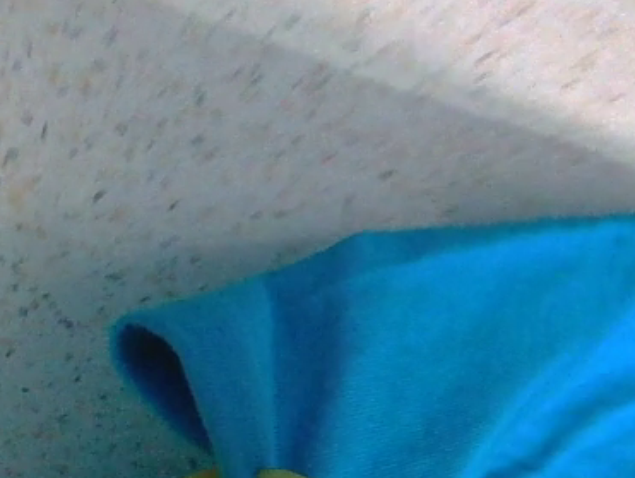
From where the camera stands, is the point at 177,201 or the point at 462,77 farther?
the point at 462,77

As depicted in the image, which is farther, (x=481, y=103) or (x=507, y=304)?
(x=481, y=103)

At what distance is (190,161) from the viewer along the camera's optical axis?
214 mm

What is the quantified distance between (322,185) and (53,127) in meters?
0.09

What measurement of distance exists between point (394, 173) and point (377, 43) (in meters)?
0.05

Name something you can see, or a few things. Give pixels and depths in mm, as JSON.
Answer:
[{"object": "t-shirt", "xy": [514, 384], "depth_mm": 214}]

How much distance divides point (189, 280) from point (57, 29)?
87 millimetres

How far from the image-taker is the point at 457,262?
21.7cm

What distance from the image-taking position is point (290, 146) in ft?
0.75

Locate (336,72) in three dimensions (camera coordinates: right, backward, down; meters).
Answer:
(0.006, -0.237, -0.058)

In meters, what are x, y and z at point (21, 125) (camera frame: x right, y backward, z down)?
(-0.089, -0.192, -0.034)

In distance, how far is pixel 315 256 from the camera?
0.699ft

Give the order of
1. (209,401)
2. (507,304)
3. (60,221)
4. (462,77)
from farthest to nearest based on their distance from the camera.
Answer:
(462,77) → (507,304) → (60,221) → (209,401)

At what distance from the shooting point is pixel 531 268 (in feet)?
0.76

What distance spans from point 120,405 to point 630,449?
0.19m

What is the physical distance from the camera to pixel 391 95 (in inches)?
9.69

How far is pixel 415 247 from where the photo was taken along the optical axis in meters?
0.22

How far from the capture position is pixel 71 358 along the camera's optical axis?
0.20 meters
